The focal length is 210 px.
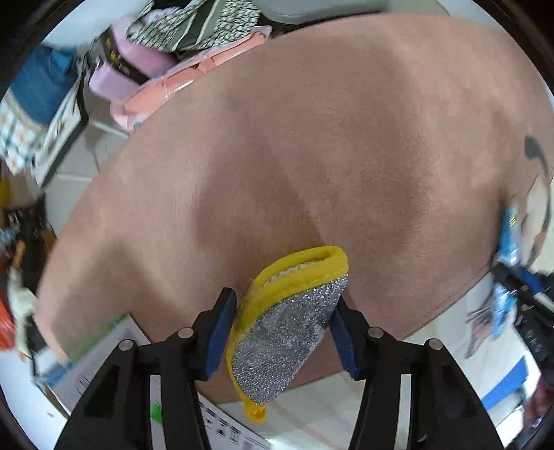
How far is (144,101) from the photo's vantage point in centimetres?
42.6

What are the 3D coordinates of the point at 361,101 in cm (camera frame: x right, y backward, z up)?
(4.1, -8.4, 6.6)

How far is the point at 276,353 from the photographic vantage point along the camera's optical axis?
93 mm

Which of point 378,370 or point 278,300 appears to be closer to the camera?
point 378,370

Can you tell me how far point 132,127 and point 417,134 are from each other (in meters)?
0.679

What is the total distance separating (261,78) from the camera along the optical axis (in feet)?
0.277

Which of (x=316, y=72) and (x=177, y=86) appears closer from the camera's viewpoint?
(x=316, y=72)

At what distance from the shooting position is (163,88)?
16.75 inches

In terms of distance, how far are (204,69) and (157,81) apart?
15.1 cm

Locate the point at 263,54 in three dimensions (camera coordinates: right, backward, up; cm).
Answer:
(-0.8, -8.0, 9.3)

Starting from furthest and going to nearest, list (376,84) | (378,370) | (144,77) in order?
(144,77) > (376,84) > (378,370)

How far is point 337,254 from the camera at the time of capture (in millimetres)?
96

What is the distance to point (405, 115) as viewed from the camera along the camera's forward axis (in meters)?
0.082

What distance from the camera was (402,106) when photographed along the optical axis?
0.267ft

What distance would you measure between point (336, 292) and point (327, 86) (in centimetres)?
10.0

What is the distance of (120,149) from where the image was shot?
0.311 ft

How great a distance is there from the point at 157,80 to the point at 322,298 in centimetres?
68.2
